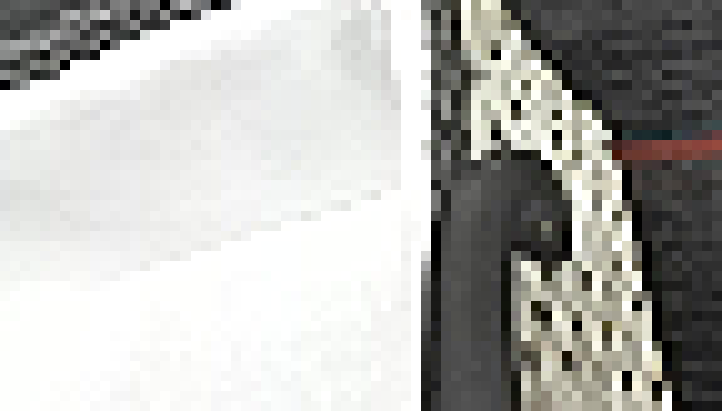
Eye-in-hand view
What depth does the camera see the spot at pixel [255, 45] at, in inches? Roughly 9.5 in from the viewpoint.
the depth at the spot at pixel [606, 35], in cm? The depth is 35.9 cm.
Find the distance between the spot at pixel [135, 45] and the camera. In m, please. The depth is 0.253 m.
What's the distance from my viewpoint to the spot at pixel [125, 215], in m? The spot at pixel [125, 215] sits about 0.359 m away.
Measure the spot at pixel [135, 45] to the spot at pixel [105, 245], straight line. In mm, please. It's about 157 mm.
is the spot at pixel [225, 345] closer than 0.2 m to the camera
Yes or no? no
